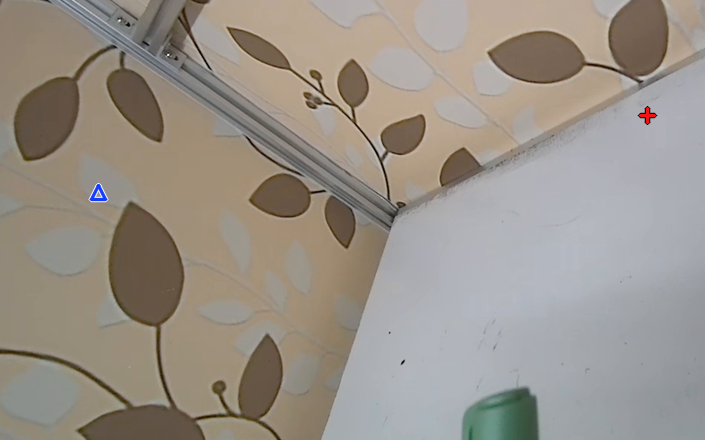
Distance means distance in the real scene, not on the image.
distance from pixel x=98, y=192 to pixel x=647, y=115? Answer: roughly 0.674m
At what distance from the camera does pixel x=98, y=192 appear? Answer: roughly 0.750m
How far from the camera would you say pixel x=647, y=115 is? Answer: roughly 0.477m
